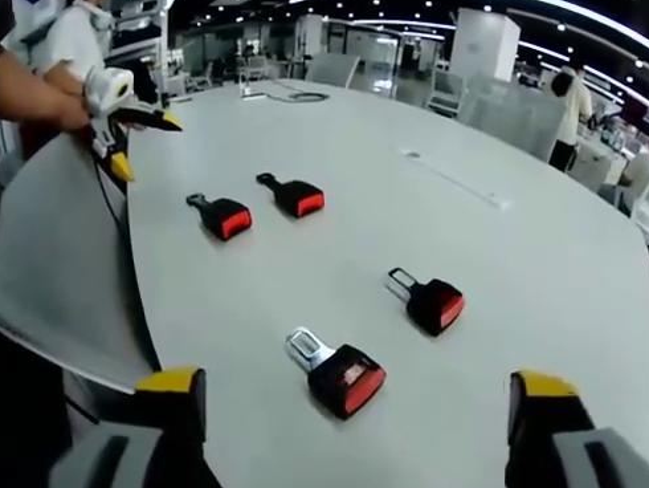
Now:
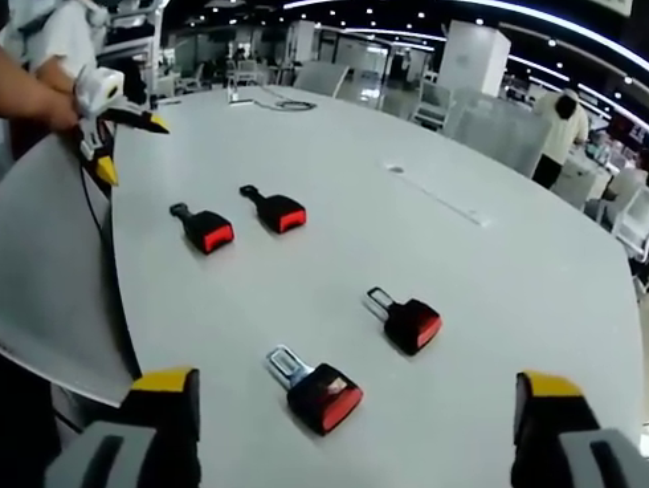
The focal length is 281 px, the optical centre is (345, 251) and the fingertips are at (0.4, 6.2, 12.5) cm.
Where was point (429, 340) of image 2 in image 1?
[453, 320]
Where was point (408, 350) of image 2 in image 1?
[431, 331]
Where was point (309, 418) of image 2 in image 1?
[330, 401]
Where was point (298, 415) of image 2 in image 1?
[319, 399]
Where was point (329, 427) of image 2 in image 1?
[351, 411]
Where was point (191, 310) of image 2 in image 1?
[209, 297]
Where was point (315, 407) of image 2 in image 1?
[336, 390]
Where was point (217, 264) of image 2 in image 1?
[236, 250]
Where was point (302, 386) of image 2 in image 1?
[323, 368]
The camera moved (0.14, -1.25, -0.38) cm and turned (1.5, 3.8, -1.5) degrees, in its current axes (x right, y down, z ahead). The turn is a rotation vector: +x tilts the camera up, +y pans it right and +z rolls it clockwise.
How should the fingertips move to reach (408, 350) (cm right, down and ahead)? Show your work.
Match in image 1: (431, 331)
Lens distortion: too large to triangulate
Depth ≈ 26.4 cm
Right of the camera ≈ 6.4 cm
Down from the camera ≈ 9.9 cm
From the fingertips = (right, down, depth) - fingertips = (6.4, 9.9, 26.4) - (0.4, 6.2, 12.5) = (6.0, 3.7, 13.9) cm
Would closing now pinch that exact spot? no
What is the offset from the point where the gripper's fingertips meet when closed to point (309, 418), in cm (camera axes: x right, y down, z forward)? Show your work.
Match in image 1: (330, 401)
Lens distortion: too large to triangulate
Depth ≈ 18.9 cm
Right of the camera ≈ -2.8 cm
Down from the camera ≈ 12.9 cm
From the fingertips = (right, down, depth) - fingertips = (-2.8, 12.9, 18.9) - (0.4, 6.2, 12.5) = (-3.2, 6.7, 6.4) cm
Would closing now pinch that exact spot? no
